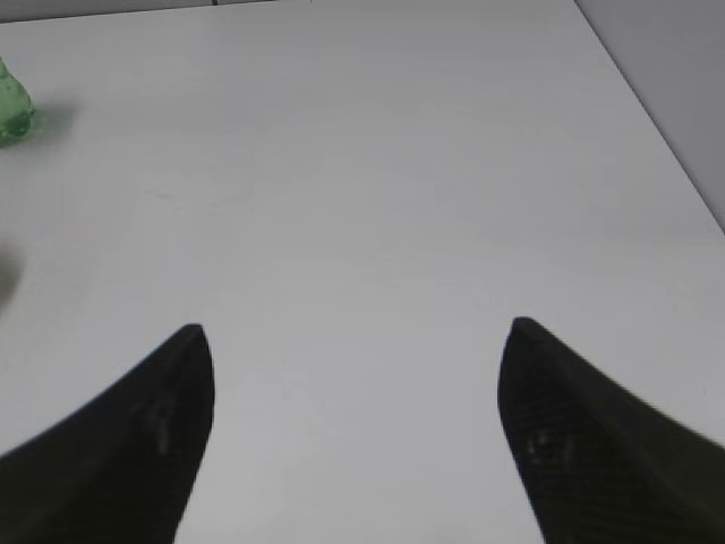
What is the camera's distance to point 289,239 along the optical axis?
1.345 feet

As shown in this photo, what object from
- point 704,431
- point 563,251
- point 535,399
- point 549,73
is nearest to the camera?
point 535,399

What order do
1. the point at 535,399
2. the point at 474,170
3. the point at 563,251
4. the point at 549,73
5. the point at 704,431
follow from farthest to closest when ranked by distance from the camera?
the point at 549,73 → the point at 474,170 → the point at 563,251 → the point at 704,431 → the point at 535,399

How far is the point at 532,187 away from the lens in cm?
43.5

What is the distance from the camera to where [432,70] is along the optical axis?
0.532 m

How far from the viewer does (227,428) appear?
0.324 m

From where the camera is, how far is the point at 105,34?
0.587m

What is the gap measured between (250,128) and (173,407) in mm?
420

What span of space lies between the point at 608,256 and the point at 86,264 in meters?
0.370

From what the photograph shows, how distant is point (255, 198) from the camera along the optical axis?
17.16 inches

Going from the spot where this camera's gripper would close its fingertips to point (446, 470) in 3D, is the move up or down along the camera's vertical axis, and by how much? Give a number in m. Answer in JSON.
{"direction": "down", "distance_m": 0.095}

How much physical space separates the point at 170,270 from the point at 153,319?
0.131 feet

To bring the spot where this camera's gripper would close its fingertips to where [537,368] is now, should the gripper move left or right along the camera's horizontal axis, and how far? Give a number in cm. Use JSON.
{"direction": "right", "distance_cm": 3.3}

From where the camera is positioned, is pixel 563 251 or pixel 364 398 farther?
pixel 563 251

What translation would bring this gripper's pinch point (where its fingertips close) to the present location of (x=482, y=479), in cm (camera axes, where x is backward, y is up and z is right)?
(-18.2, -9.8, 6.5)

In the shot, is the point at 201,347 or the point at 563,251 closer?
the point at 201,347

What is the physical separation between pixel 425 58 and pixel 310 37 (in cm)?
12.2

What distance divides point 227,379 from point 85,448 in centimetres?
27.9

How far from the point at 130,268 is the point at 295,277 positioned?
0.118 meters

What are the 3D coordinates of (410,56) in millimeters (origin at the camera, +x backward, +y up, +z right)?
(-547, 192, 45)

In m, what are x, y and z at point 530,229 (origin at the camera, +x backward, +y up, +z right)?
(-0.408, 0.016, 0.122)

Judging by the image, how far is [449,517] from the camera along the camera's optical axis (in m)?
0.292

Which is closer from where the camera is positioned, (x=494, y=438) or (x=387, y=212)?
(x=494, y=438)

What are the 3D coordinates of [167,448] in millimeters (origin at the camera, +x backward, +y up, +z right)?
(-93, -33, -33)

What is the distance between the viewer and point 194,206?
0.433 m

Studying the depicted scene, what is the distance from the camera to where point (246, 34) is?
57.9 centimetres

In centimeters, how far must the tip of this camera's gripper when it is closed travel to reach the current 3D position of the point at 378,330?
24.1
